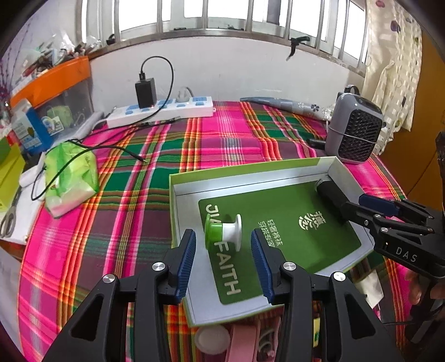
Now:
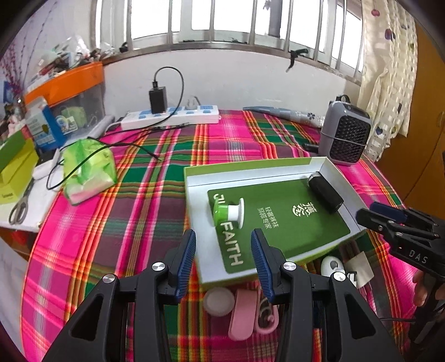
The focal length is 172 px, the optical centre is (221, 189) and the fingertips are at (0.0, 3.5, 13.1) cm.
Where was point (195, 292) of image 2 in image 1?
[185, 324]
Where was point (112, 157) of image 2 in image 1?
[94, 160]
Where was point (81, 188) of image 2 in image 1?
[60, 201]
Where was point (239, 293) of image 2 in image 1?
[236, 331]
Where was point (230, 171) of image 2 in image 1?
[226, 176]
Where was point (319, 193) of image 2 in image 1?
[329, 201]
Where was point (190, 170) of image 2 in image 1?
[178, 177]
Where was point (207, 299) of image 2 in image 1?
[199, 336]
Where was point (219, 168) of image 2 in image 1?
[213, 174]
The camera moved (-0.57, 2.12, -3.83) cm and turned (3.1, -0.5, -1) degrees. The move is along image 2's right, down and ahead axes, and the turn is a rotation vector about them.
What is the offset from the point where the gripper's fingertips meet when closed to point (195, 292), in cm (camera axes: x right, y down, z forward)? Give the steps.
Same point in image 1: (185, 324)
Lens distortion: too large to triangulate
Estimated depth ≈ 14.2 cm
Right of the camera ≈ -2.6 cm
Down from the camera ≈ 9.9 cm
From the fingertips = (right, down, depth) - fingertips = (-2.6, 9.9, 14.2) - (0.0, 3.5, 13.1) = (-2.6, 6.4, 1.1) cm
Would closing now pinch that exact spot? no
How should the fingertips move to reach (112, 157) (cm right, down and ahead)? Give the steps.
Same point in image 1: (94, 160)
Lens distortion: too large to triangulate
Estimated depth ≈ 26.4 cm
Right of the camera ≈ -20.1 cm
Down from the camera ≈ -5.9 cm
From the fingertips = (right, down, depth) - fingertips = (-20.1, -5.9, 26.4) - (0.0, 3.5, 13.1) = (-20.1, -9.4, 13.3) cm
Would closing now pinch that exact spot? no
